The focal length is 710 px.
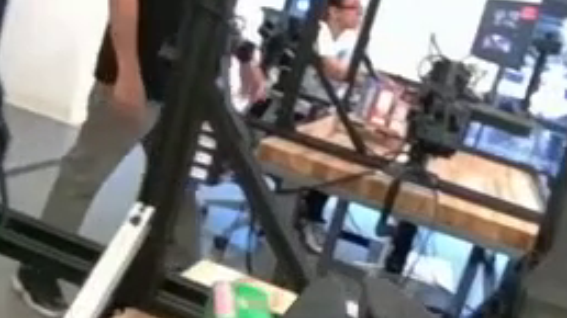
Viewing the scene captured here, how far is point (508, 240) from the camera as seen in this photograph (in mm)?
1629

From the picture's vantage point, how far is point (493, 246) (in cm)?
163.8

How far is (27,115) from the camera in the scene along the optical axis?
13.671 feet

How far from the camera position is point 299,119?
82.03 inches

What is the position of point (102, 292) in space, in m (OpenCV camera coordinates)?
(-0.165, 0.122, 0.649)

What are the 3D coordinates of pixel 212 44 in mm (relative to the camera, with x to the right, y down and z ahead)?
(-66, -106, 676)

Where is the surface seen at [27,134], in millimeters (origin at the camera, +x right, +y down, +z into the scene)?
(-1392, -129, 3924)

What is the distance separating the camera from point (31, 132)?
399.2 cm

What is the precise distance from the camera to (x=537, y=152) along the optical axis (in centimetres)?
242.9

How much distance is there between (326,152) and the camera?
1.857 meters

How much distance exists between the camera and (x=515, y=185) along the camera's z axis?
6.677 feet

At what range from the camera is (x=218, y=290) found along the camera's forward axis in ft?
1.661
